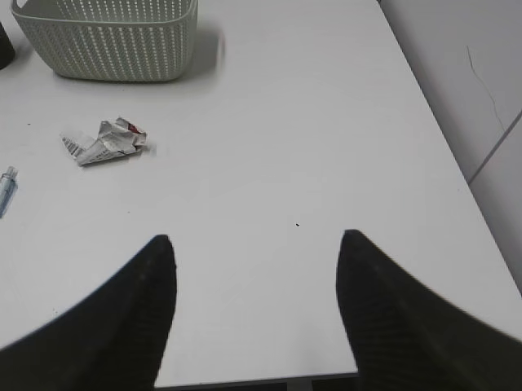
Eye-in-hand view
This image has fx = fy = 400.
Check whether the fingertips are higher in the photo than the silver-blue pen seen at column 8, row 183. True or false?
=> False.
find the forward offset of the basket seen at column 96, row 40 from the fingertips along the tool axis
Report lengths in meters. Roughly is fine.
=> Approx. 0.38 m.
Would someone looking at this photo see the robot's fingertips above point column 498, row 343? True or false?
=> True.
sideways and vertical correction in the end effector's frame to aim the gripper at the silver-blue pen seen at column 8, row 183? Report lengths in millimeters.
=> Shift 243 mm left and 95 mm down.
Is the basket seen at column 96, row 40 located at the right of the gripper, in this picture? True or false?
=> false
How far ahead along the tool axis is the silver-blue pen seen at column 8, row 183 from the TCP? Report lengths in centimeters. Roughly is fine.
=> Roughly 27 cm ahead of the tips.
